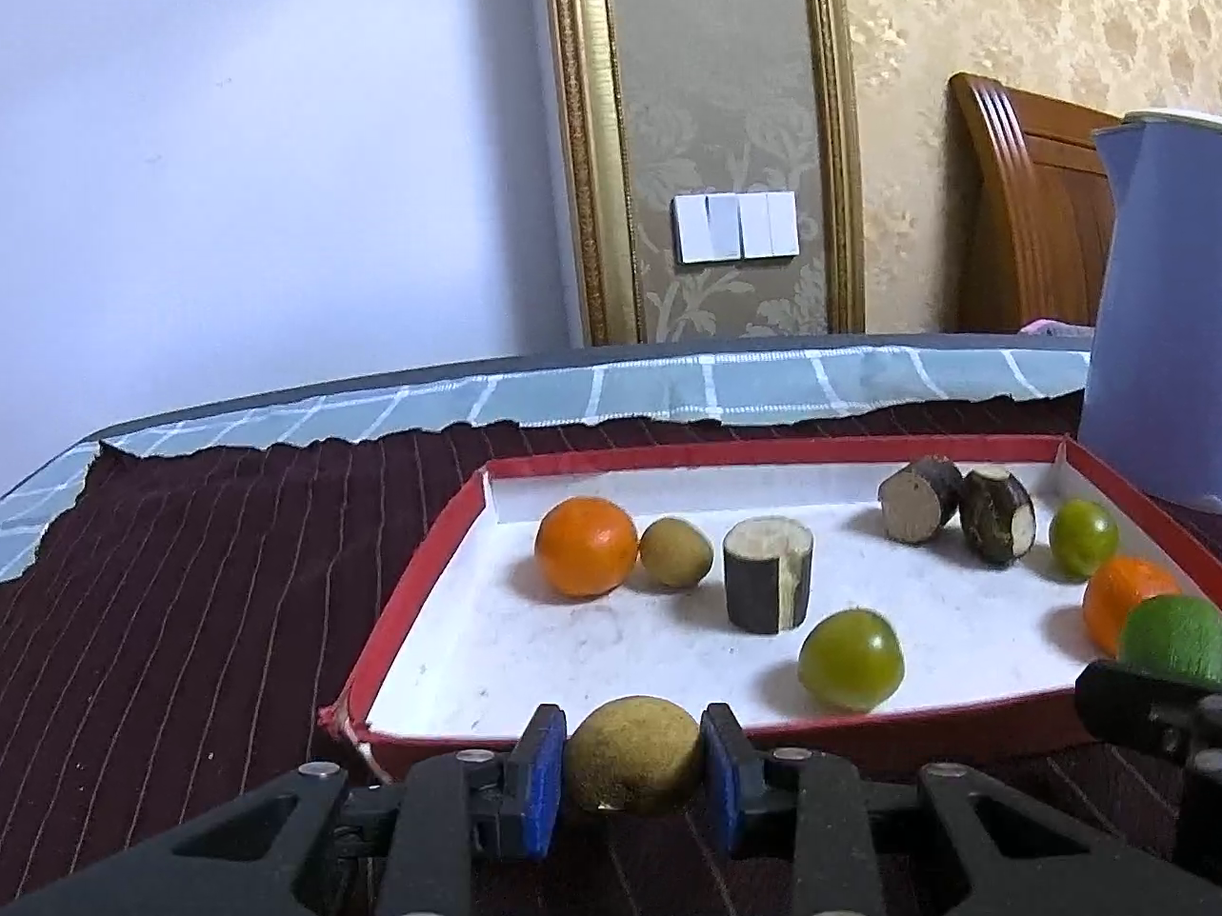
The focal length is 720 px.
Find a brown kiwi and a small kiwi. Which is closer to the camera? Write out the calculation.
Brown kiwi: pixel (632, 756), depth ≈ 13.4 cm
Small kiwi: pixel (675, 551), depth ≈ 28.9 cm
Depths: 13.4 < 28.9
Closer to the camera: brown kiwi
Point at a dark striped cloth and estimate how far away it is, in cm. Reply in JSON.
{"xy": [164, 585], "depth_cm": 34.1}
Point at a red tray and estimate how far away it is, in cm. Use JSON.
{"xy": [411, 575], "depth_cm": 26.2}
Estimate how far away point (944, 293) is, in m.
1.036
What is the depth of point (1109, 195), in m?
0.940
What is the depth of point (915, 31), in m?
0.825
